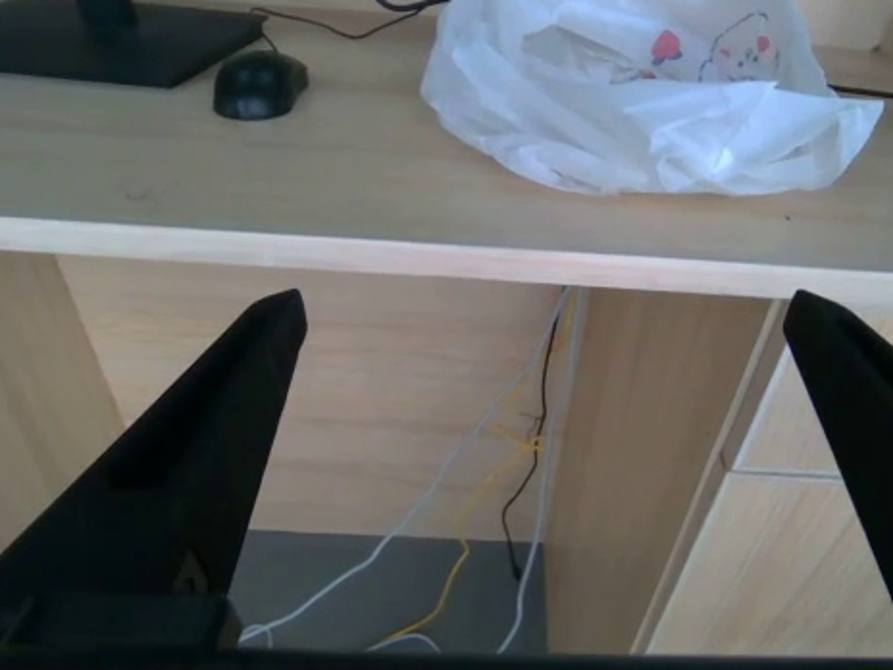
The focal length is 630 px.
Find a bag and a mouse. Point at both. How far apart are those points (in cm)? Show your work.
Bag: pixel (553, 101), depth ≈ 31.4 cm
Mouse: pixel (262, 76), depth ≈ 39.0 cm
Offset across the image ≈ 18.1 cm
Depth offset = 39.0 − 31.4 = 7.6 cm
Straight-line distance = √(offset across the image² + depth offset²) = √(18.1² + 7.6²) = 19.6 cm
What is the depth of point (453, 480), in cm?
101.6
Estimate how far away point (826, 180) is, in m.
0.29
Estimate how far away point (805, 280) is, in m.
0.29
